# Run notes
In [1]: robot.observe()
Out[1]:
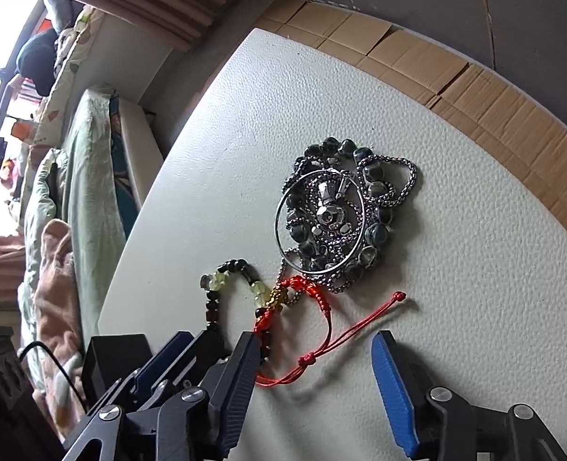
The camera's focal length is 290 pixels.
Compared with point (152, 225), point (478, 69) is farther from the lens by 0.202 m.
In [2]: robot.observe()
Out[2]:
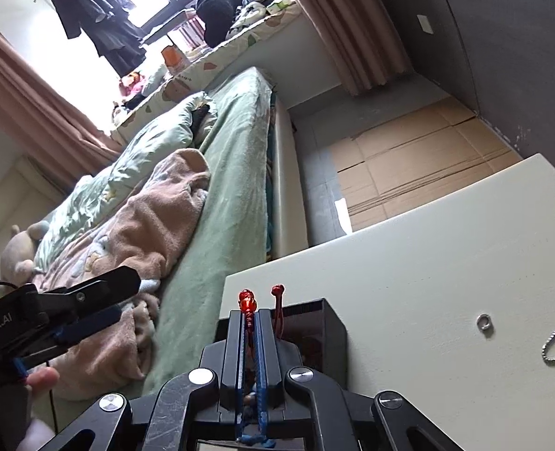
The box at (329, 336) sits 0.200 m from the camera.
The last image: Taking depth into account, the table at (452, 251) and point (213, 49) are 1.693 m apart.
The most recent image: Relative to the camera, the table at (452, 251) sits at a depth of 0.237 m.
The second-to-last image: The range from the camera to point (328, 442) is 0.120 m.
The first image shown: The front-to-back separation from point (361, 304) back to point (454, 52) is 0.386 m.
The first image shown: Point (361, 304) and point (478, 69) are 0.660 m apart.
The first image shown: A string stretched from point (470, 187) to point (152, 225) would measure 0.266 m.
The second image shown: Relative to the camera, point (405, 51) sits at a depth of 1.337 m.
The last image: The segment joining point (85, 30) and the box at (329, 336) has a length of 2.371 m.
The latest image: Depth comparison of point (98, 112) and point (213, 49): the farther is point (98, 112).
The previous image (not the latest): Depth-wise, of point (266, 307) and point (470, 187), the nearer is point (470, 187).
